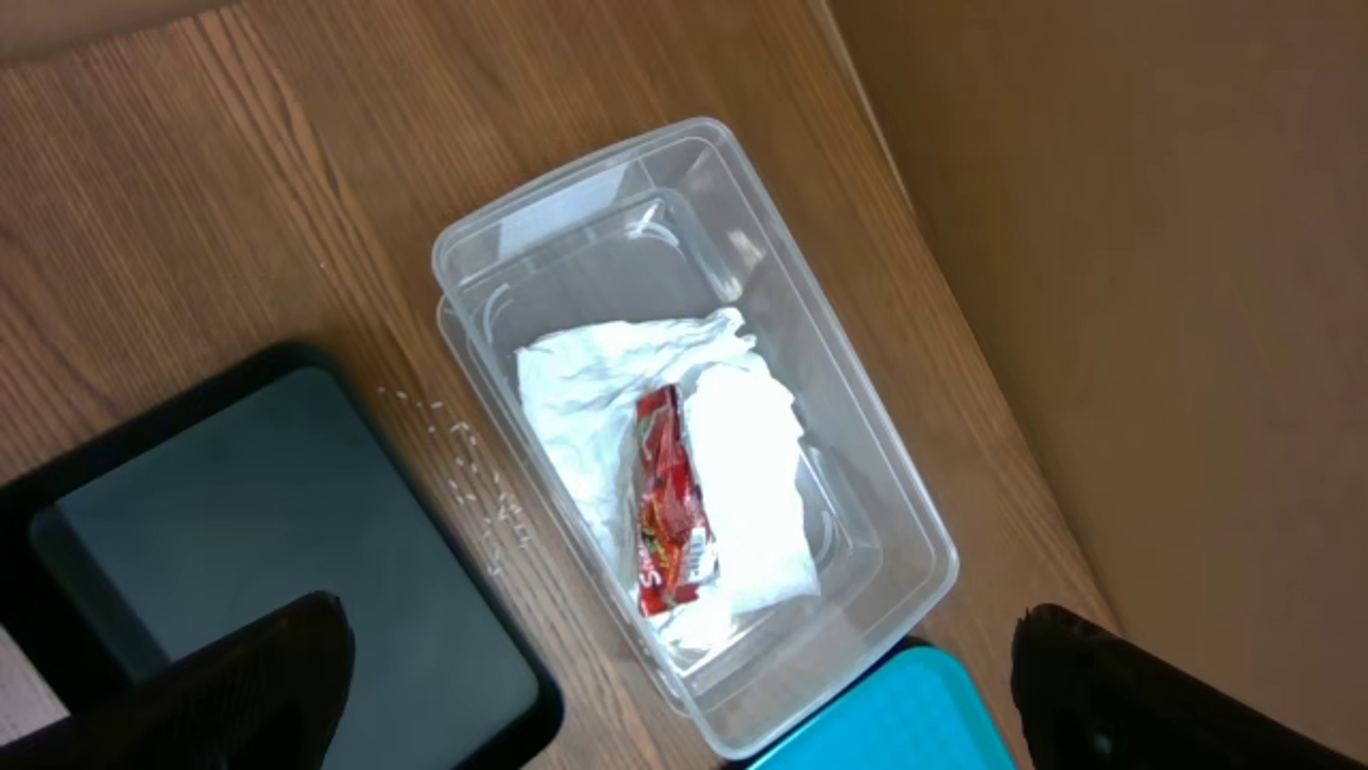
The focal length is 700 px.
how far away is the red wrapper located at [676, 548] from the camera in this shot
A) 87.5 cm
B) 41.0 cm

B

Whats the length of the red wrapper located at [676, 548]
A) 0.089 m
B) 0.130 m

B

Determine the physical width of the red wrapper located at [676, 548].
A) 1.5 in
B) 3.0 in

A

